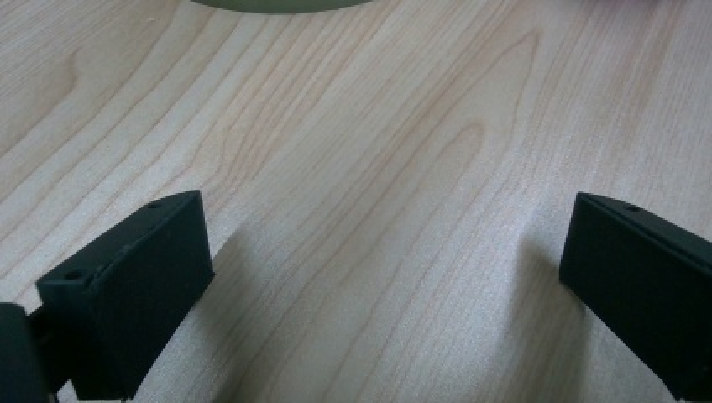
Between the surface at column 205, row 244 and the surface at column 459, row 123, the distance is 0.08m.
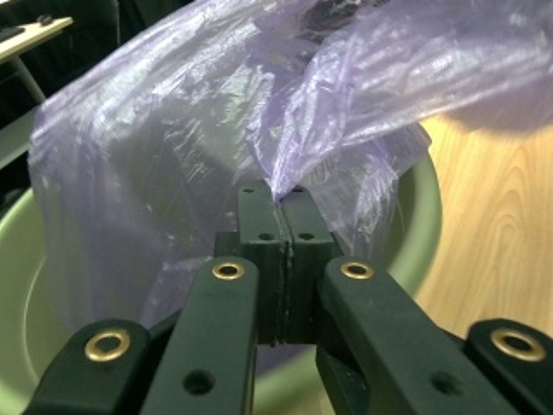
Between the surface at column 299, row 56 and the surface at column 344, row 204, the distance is 0.07m.
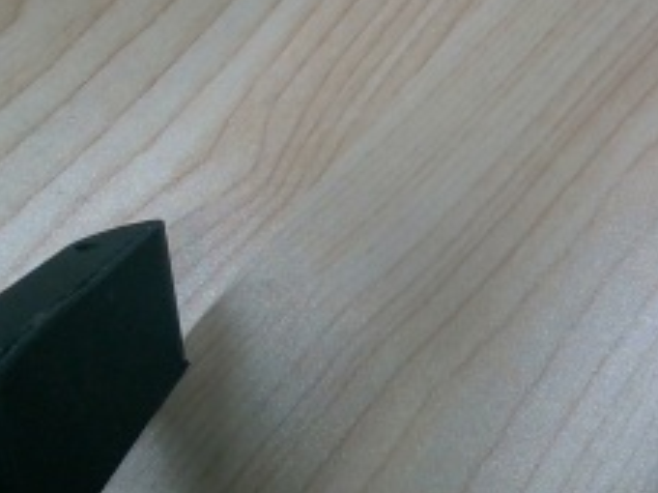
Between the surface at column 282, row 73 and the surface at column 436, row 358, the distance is 0.06m.
